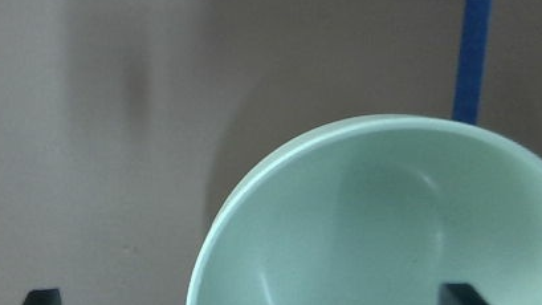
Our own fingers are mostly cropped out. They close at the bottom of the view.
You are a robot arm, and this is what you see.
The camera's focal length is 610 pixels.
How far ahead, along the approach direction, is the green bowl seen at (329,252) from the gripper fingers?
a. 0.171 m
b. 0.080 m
b
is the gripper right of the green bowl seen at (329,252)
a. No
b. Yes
a
